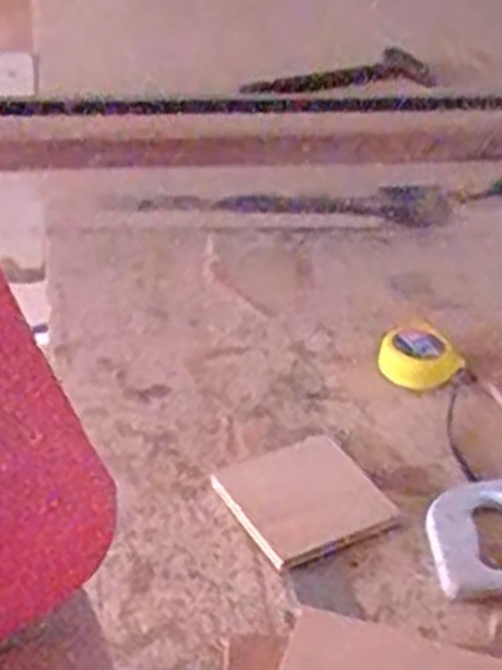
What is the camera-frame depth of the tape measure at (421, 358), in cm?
89.2
